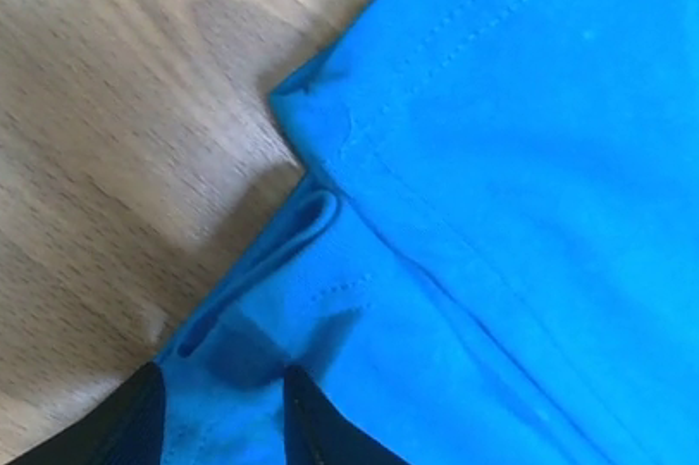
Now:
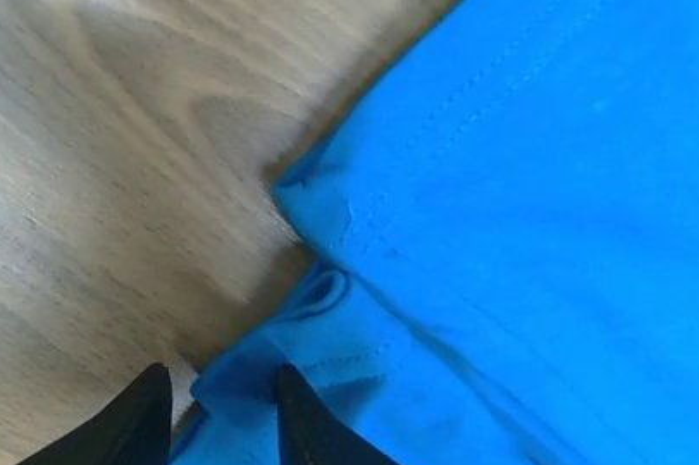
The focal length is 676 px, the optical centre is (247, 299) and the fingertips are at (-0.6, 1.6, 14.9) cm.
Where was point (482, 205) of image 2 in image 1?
[474, 131]
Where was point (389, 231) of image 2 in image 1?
[385, 149]
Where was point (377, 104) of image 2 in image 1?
[380, 14]
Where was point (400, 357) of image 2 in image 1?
[386, 288]
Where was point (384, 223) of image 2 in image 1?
[381, 138]
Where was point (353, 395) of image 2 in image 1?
[337, 328]
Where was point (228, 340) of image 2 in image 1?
[212, 260]
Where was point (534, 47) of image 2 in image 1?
out of view
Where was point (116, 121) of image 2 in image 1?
[110, 14]
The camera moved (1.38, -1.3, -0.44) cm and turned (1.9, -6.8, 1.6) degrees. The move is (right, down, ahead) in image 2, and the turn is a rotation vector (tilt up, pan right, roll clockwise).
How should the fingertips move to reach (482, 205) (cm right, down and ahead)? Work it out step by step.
In image 1: (474, 131)
Lens distortion: small
Without the rotation = (474, 131) rotated by (-1.9, 6.8, -1.6) degrees = (560, 139)
Disparity in x = 560 − 482 = 78 px
Pixels from centre = 560 − 247 = 313 px
Depth = (focal length × move right − pixels from centre × move ahead) / disparity = (676 × 1.38 − 313 × (-0.44)) / 78 = (932.88 − (-137.72)) / 78 = 1070.6 / 78 = 13.7 cm
Right of the camera = (x − centre x) × depth / focal length = (482 − 247) × 13.7 / 676 = 4.8 cm
Down from the camera = (y − centre y) × depth / focal length = (205 − 299) × 13.7 / 676 = -1.9 cm
Offset = (right, down, depth) − fingertips = (4.8, -1.9, 13.7) − (-0.6, 1.6, 14.9) = (5.4, -3.5, -1.2) cm
Would closing now pinch that exact spot? no
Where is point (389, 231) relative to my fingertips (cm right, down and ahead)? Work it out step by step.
In image 1: (385, 149)
Lens distortion: small
Without the rotation = (385, 149) rotated by (-1.9, 6.8, -1.6) degrees = (466, 163)
Disparity in x = 466 − 389 = 77 px
Pixels from centre = 466 − 247 = 219 px
Depth = (focal length × move right − pixels from centre × move ahead) / disparity = (676 × 1.38 − 219 × (-0.44)) / 77 = (932.88 − (-96.36)) / 77 = 1029.24 / 77 = 13.4 cm
Right of the camera = (x − centre x) × depth / focal length = (389 − 247) × 13.4 / 676 = 2.8 cm
Down from the camera = (y − centre y) × depth / focal length = (231 − 299) × 13.4 / 676 = -1.3 cm
Offset = (right, down, depth) − fingertips = (2.8, -1.3, 13.4) − (-0.6, 1.6, 14.9) = (3.4, -2.9, -1.5) cm
Would closing now pinch that exact spot? no
